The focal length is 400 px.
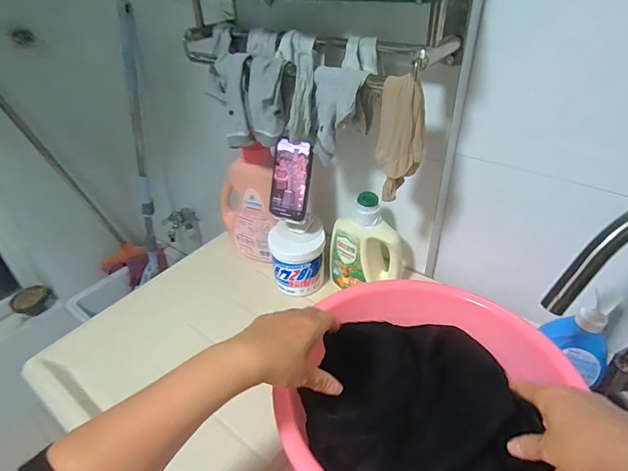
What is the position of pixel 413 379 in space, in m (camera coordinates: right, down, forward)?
(0.138, 0.199, 0.550)

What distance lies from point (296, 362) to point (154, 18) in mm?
1027

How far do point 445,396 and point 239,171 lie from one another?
54.3cm

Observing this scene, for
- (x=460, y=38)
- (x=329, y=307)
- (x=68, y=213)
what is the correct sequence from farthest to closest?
(x=68, y=213)
(x=329, y=307)
(x=460, y=38)

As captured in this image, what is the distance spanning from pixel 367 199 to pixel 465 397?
339 mm

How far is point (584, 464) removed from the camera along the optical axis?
0.311 m

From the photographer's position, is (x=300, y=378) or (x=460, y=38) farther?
(x=460, y=38)

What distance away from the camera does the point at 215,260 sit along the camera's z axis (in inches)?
35.25

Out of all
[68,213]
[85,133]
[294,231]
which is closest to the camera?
[294,231]

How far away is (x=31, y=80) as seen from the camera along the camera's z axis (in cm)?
127.2

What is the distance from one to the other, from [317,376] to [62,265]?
171.2 cm

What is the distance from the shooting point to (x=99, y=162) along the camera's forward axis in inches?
58.97

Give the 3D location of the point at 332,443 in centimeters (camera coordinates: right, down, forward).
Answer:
(2.3, 25.0, 47.8)

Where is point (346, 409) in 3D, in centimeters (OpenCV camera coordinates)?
(4.1, 21.8, 50.0)

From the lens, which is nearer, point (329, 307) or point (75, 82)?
point (329, 307)

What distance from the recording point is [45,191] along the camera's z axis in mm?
1531

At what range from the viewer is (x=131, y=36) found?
40.61 inches

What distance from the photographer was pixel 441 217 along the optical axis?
738 millimetres

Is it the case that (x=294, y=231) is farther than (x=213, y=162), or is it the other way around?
(x=213, y=162)

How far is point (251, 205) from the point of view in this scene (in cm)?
83.1

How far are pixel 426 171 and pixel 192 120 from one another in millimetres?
834

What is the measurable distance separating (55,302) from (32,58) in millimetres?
898

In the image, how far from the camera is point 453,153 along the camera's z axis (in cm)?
66.3
